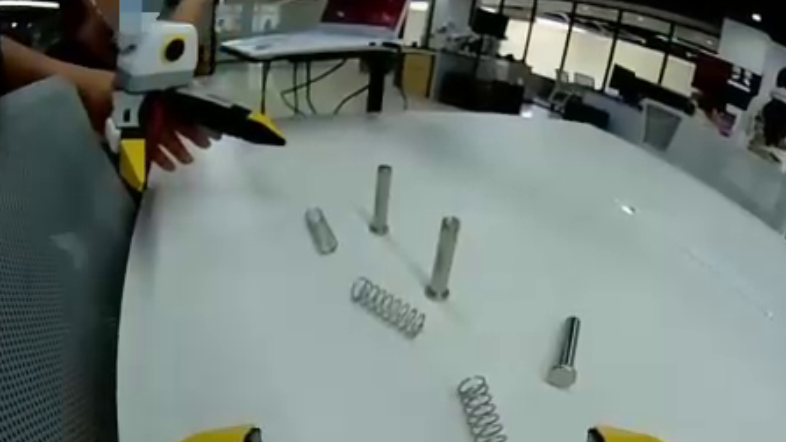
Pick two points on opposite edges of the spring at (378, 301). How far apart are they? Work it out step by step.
Actual size ≈ 5.4 cm
Edge pixels: (353, 285), (422, 329)
Size in pixels = √((422 − 353)² + (329 − 285)²) = 82 px
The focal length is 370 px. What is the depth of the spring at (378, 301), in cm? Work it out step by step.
Distance = focal length × actual size ÷ size in pixels = 370 × 5.4 ÷ 82 = 24.4 cm
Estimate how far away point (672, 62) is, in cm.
334.8
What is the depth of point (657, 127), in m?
1.041
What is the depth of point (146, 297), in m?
0.206
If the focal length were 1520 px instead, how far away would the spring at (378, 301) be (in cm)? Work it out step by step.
Distance = focal length × actual size ÷ size in pixels = 1520 × 5.4 ÷ 82 = 100.1 cm
